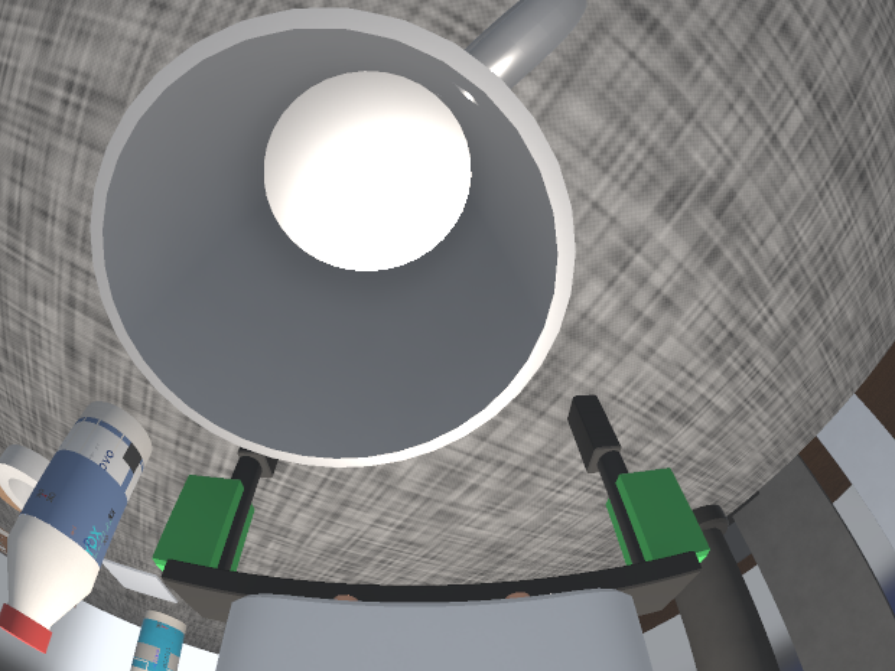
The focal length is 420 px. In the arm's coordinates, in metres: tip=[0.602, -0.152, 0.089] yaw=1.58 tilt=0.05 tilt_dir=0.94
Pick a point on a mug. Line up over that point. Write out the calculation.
Mug: at (338, 231)
Going straight down, the gripper lands at: (422, 325)
Gap right in the image ≈ -0.033 m
Gap up in the image ≈ 0.047 m
Image right, in the arm's axes = (cos(yaw), sin(yaw)) = (cos(1.58), sin(1.58)) = (-0.009, 1.000)
Image up, in the arm's axes = (-sin(yaw), cos(yaw)) = (-1.000, -0.009)
Move = gap right · image right + gap up · image up = -0.033 · (-0.009, 1.000) + 0.047 · (-1.000, -0.009) = (-0.047, -0.033) m
Goal = tip + move = (0.602, -0.152) + (-0.047, -0.033) = (0.555, -0.185) m
Distance to move = √((-0.047)² + (-0.033)²) = 0.057 m
Lined up to begin with (within 0.02 m)? 0.057 ≥ 0.02, so no
